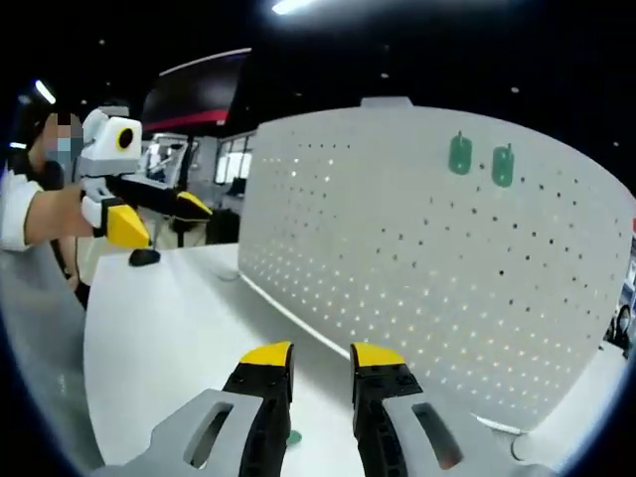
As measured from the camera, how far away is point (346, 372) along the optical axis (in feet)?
0.87

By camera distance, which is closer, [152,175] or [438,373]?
[438,373]

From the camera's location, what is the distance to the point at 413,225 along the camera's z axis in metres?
0.23

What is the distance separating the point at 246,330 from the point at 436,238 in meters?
0.31

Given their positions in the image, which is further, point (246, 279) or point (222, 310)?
point (246, 279)

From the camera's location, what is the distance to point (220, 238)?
243.1cm

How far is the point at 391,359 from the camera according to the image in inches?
3.18

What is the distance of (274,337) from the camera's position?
315 millimetres

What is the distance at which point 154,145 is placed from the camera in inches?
135.87

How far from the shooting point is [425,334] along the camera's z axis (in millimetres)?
219

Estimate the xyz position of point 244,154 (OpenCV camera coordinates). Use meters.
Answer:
(-1.837, -2.196, 4.488)

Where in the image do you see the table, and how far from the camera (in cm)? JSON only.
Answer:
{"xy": [159, 328], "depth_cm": 24.2}

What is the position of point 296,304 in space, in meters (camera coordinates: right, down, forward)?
(-0.044, 0.105, 0.365)

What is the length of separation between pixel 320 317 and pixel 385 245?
16.1 centimetres

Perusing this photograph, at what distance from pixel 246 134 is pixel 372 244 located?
5.57 m

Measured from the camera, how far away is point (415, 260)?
0.23m

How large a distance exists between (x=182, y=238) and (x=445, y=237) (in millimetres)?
1027

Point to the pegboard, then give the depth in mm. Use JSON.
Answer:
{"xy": [417, 258], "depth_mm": 225}

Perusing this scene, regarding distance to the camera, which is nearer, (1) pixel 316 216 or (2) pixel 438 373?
(2) pixel 438 373

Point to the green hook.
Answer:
(294,436)
